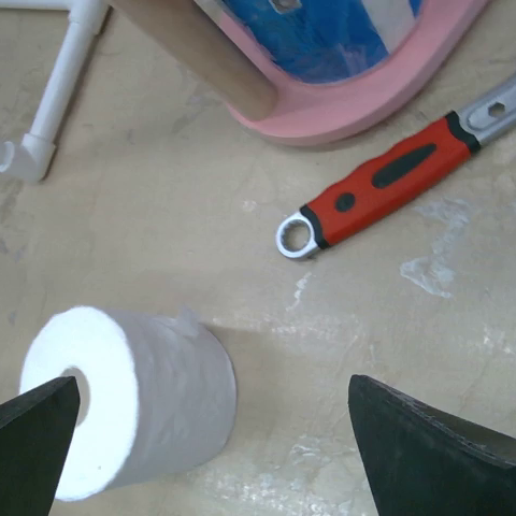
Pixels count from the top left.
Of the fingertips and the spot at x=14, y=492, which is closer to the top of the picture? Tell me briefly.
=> The fingertips are closer to the top edge than the spot at x=14, y=492.
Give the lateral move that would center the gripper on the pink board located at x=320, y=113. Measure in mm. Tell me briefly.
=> Probably 72 millimetres right.
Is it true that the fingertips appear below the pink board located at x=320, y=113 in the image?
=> Yes.
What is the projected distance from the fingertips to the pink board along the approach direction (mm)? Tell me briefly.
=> Still 204 millimetres.
